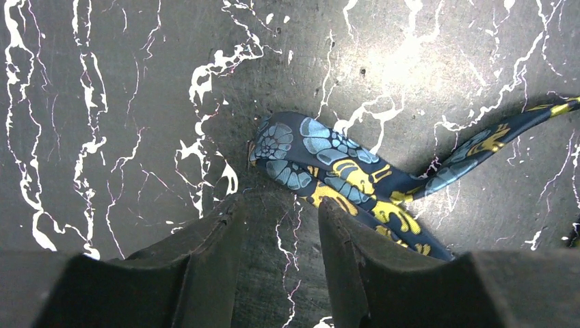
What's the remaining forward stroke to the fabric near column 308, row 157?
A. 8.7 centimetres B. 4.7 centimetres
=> B
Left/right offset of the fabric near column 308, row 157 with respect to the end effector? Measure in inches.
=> right 0.7 inches
